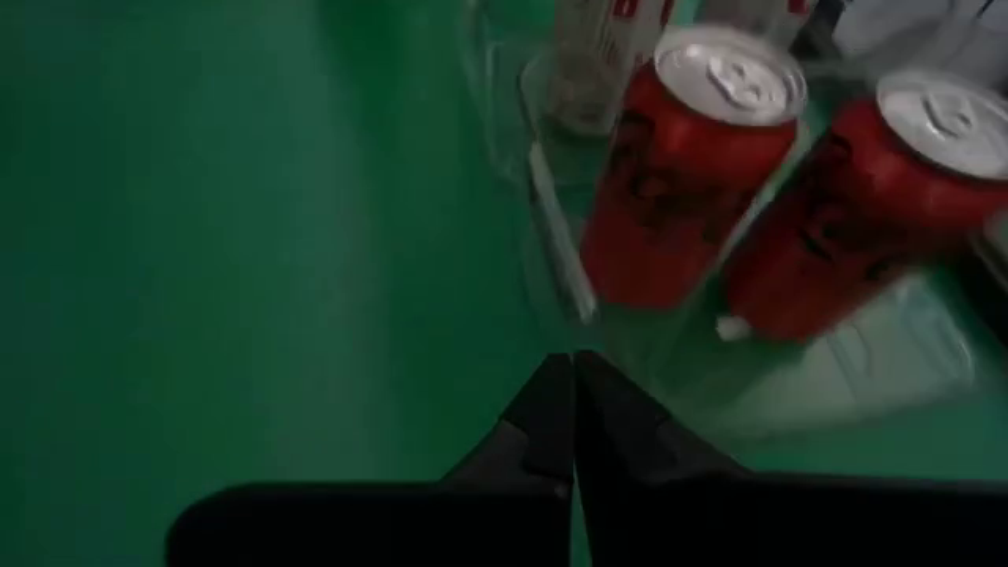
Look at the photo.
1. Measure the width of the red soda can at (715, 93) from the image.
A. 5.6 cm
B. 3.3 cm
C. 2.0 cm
A
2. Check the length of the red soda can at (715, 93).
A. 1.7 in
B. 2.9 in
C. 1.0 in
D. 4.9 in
D
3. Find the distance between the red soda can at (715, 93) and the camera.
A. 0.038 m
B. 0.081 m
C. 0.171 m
C
